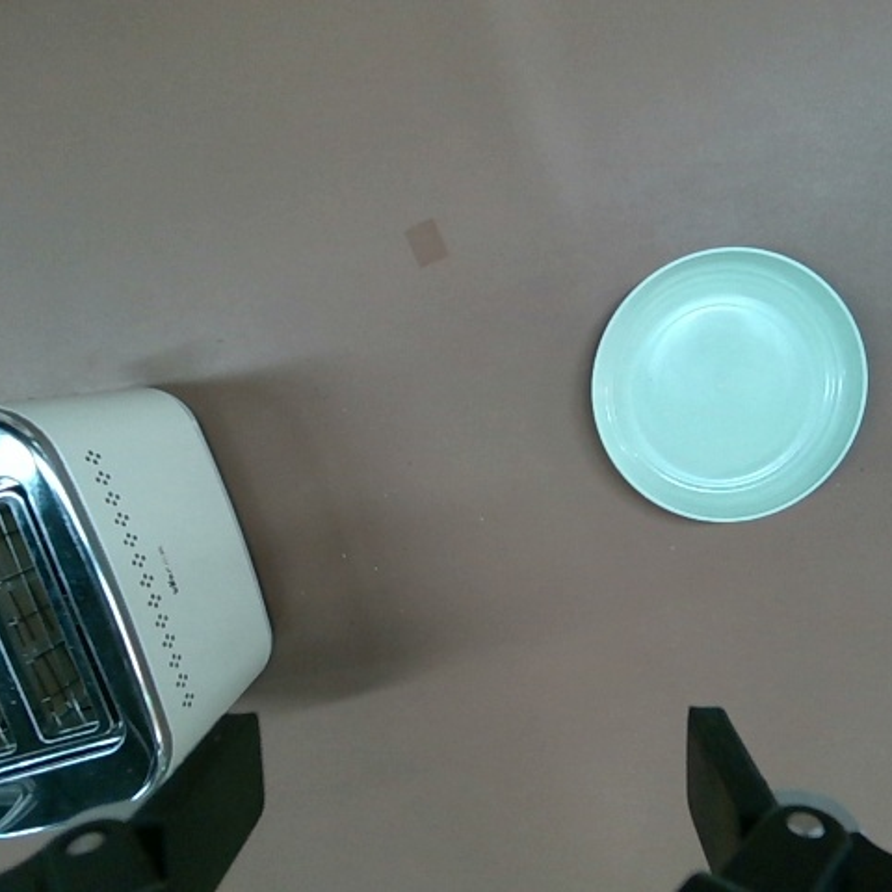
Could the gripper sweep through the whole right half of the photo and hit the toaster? No.
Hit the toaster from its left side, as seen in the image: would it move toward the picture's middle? Yes.
